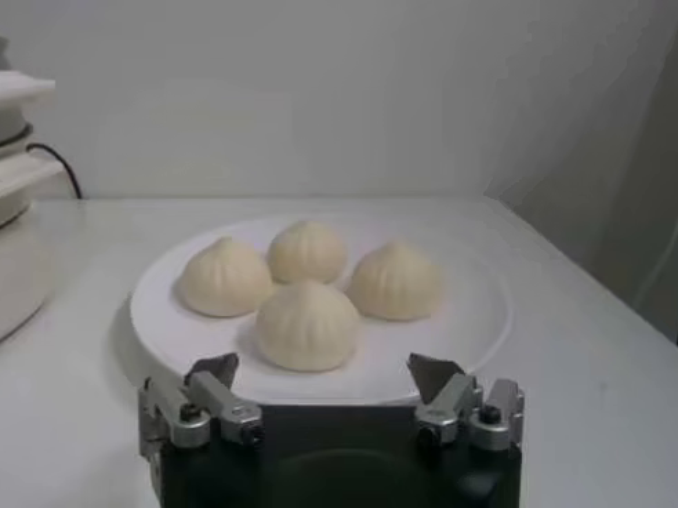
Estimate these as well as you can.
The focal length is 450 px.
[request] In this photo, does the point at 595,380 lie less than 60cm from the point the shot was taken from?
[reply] yes
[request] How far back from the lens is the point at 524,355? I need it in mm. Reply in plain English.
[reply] The camera is separated from the point at 524,355 by 362mm.
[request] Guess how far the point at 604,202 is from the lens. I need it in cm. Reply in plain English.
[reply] The point at 604,202 appears at a camera distance of 69.9cm.
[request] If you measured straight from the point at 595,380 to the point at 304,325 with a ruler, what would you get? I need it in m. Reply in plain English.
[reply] The estimated distance from the point at 304,325 to the point at 595,380 is 0.216m.
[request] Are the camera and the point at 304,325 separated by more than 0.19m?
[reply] yes
